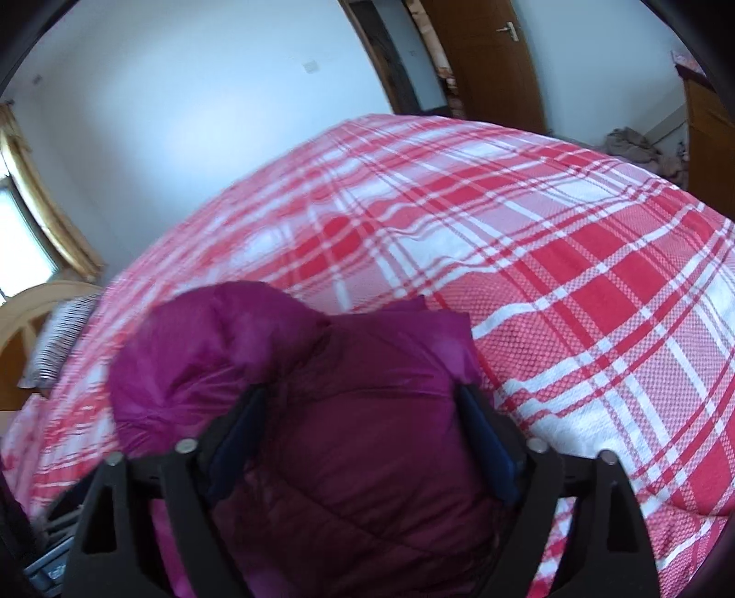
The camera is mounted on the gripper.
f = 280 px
Can you see whether point 509,255 or point 416,454 is farther from the camera? Tell me briefly.
=> Of point 509,255 and point 416,454, the one with the larger depth is point 509,255.
Can you see whether point 543,462 or point 548,226 is farther from the camera? Tell me briefly.
=> Of point 543,462 and point 548,226, the one with the larger depth is point 548,226.
Can you see whether point 426,366 or point 501,302 is farther from the camera? Tell me briefly.
=> Of point 426,366 and point 501,302, the one with the larger depth is point 501,302.
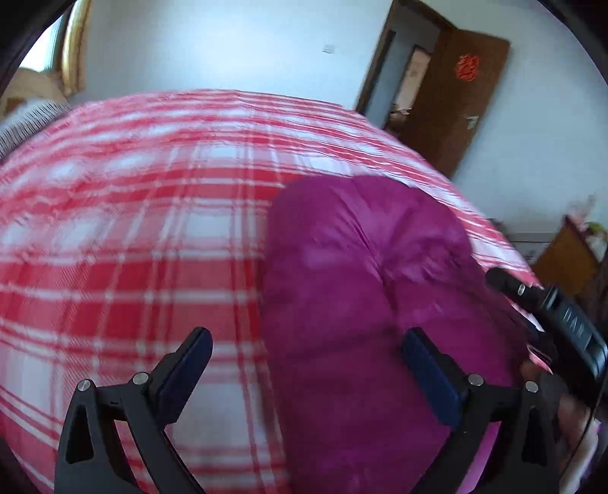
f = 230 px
Can you see whether point 251,183 or point 240,74 is farther from the camera? Tell me briefly.
=> Of point 251,183 and point 240,74, the one with the larger depth is point 240,74.
Can you see whether point 186,85 or point 248,444 is farther from the camera? Tell me briefly.
=> Of point 186,85 and point 248,444, the one with the larger depth is point 186,85.
Can you see whether point 373,225 or point 246,206 is farther from the camera? Tell me briefly.
=> Of point 373,225 and point 246,206, the one with the larger depth is point 246,206.
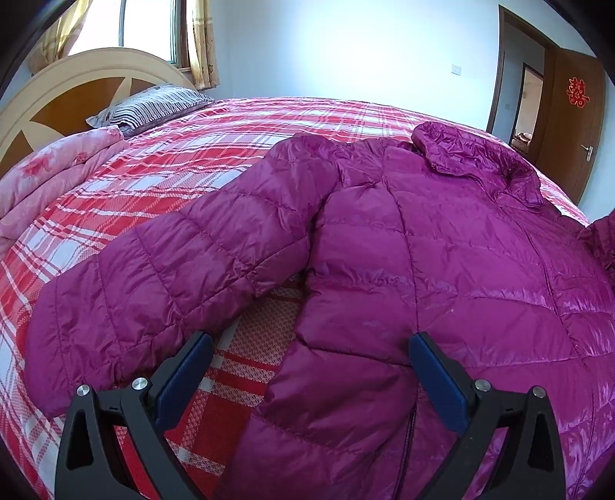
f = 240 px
Can you see whether point 484,110 or point 439,232 is farther from the camera? Tell me briefly.
=> Of point 484,110 and point 439,232, the one with the larger depth is point 484,110.
Can you see whether point 431,386 or point 138,347 is farther from the camera? Tell me briefly.
=> Of point 431,386 and point 138,347, the one with the larger depth is point 138,347.
Can you see whether point 464,284 or point 361,348 is farther from the camera? Tell me briefly.
=> Of point 464,284 and point 361,348, the one with the larger depth is point 464,284.
